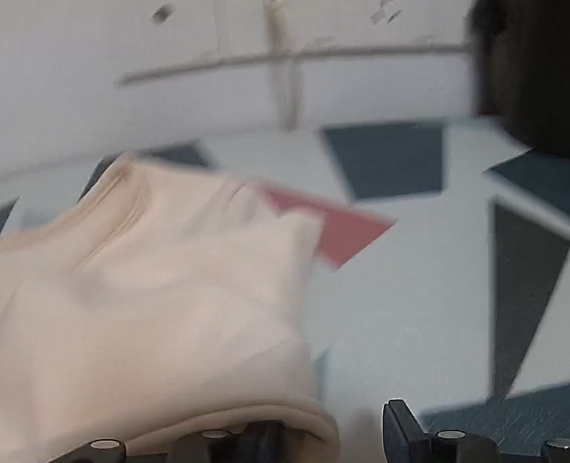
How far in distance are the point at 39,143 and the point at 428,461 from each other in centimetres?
40.9

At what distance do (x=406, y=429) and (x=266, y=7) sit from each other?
0.34 metres

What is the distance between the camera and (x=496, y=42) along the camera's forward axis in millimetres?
373

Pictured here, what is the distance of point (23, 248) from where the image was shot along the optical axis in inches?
10.24

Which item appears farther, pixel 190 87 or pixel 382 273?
pixel 190 87

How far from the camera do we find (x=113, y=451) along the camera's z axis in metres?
0.09

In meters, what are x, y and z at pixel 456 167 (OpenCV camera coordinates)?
(0.118, -0.047, 0.342)

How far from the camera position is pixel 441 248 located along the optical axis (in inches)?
10.64

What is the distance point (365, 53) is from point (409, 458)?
353mm

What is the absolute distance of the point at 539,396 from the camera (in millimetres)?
185

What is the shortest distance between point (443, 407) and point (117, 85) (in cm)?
33.6

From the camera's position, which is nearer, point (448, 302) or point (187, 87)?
point (448, 302)

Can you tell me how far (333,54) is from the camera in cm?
38.8

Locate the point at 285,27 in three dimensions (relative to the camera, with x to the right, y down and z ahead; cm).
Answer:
(-0.3, -15.8, 37.3)

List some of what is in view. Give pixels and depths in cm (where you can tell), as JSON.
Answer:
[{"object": "table", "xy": [535, 284], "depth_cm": 24.0}, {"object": "pale cable", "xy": [283, 67]}, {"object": "black flask", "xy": [562, 6], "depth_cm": 29.5}]

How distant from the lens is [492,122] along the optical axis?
0.40m

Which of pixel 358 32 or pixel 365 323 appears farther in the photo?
pixel 358 32

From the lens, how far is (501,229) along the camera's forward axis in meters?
0.28
